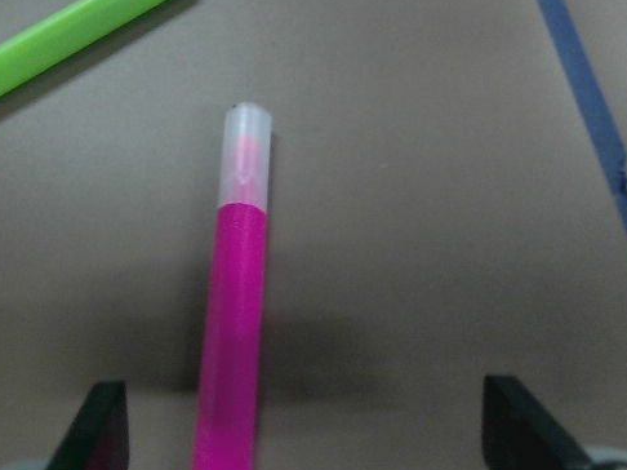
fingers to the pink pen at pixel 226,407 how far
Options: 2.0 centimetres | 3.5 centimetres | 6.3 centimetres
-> 2.0 centimetres
